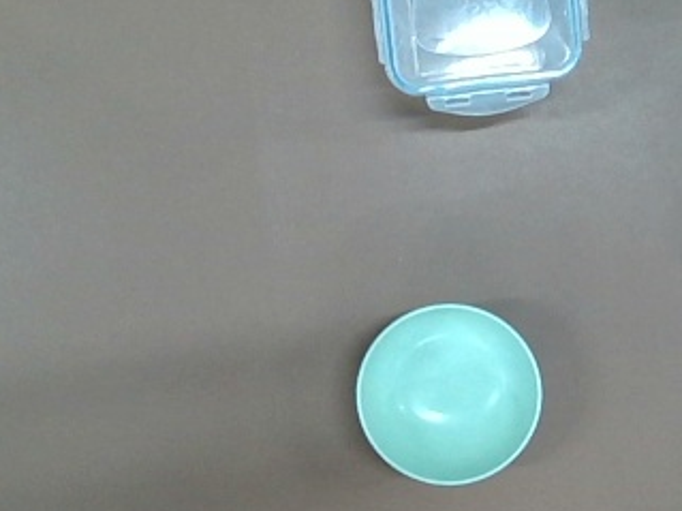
What's the green bowl @ (450, 381)'s width? No need to be exact.
5 in.

Give me the range from the camera to the green bowl @ (450, 381). No need to be exact.
25 in.

